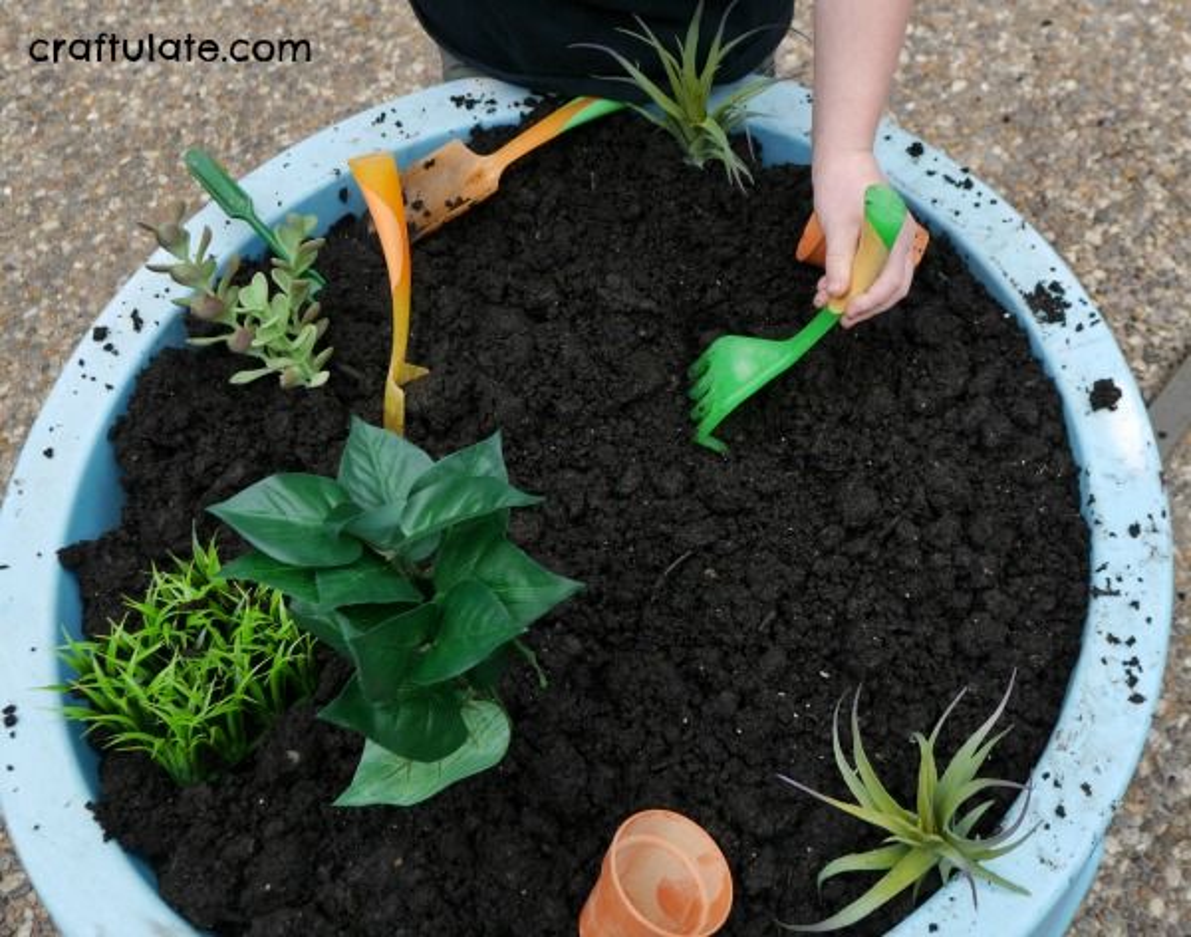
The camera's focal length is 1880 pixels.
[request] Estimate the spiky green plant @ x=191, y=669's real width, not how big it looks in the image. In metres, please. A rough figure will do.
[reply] About 0.14 m, judging by the image.
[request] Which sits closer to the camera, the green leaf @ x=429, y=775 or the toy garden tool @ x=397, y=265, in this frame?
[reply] the green leaf
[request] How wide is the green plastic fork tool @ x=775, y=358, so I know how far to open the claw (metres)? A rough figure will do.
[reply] It measures about 0.05 m.
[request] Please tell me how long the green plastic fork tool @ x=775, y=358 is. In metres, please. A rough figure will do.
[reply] I'd put the green plastic fork tool @ x=775, y=358 at 0.19 m.
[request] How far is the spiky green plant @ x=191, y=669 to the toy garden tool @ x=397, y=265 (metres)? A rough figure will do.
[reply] roughly 0.27 m
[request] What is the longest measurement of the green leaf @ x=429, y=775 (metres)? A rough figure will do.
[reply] I'd guess 0.10 m.
